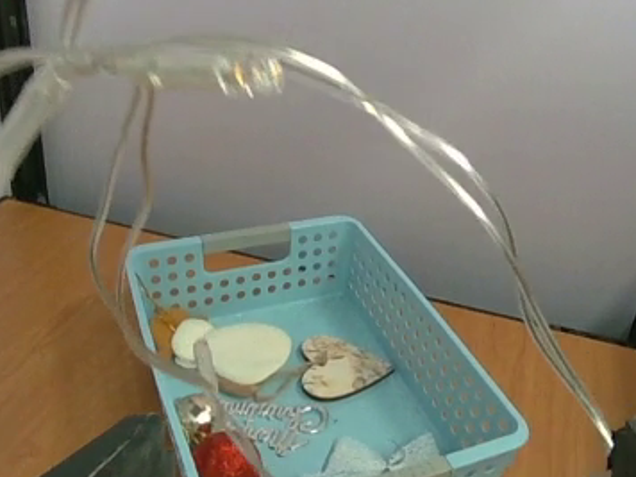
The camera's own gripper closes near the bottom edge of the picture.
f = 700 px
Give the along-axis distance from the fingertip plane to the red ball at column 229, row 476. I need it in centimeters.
approx. 25.8 centimeters
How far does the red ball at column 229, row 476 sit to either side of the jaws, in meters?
left by 0.102 meters
